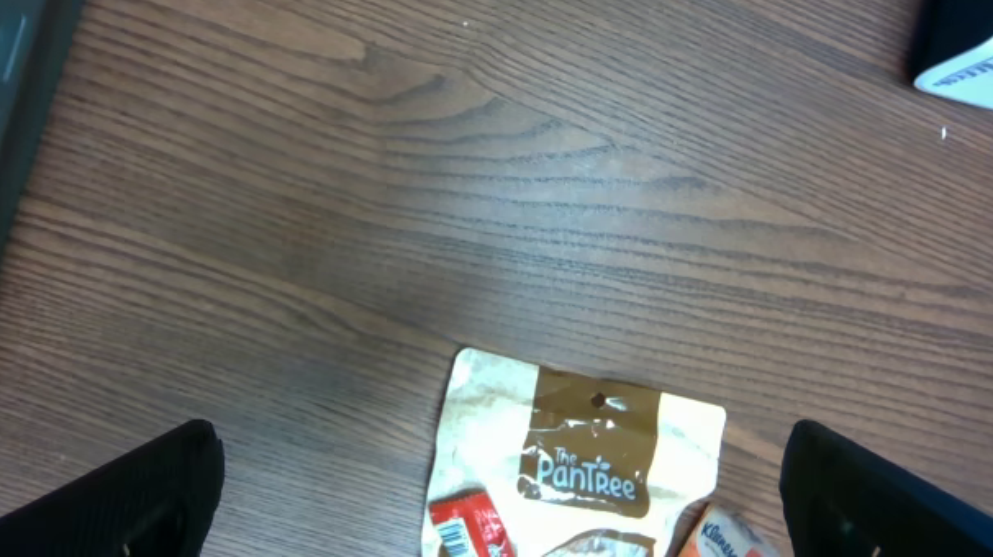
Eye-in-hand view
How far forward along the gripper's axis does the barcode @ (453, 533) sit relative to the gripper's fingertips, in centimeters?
approximately 10.8 centimeters
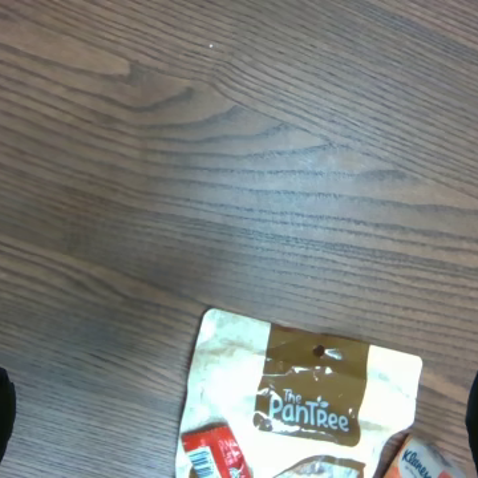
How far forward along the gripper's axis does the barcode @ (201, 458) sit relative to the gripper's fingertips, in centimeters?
approximately 10.7 centimeters
